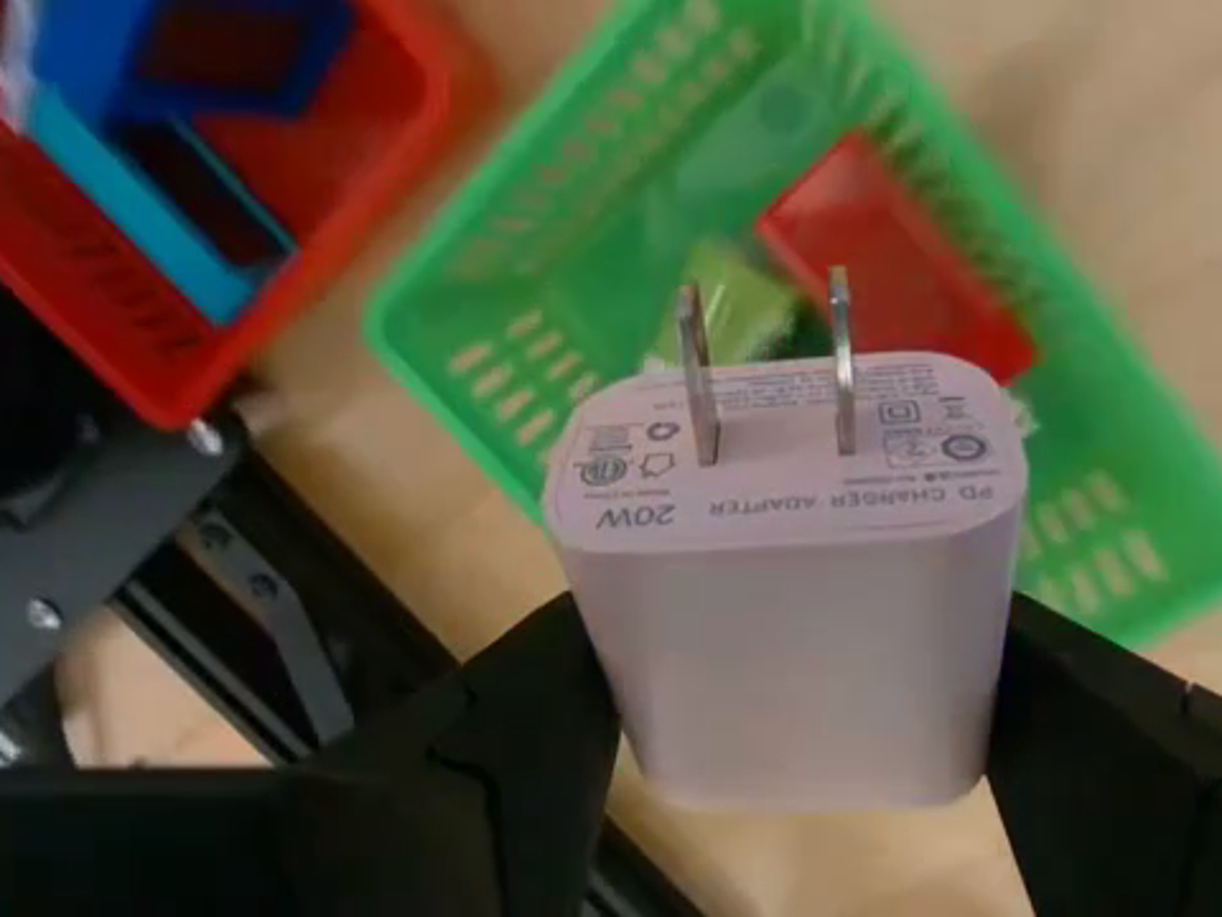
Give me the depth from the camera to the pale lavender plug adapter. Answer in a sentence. In camera coordinates, the pale lavender plug adapter has a depth of 69 millimeters.
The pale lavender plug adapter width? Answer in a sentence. From the image, the width of the pale lavender plug adapter is estimated at 40 millimeters.
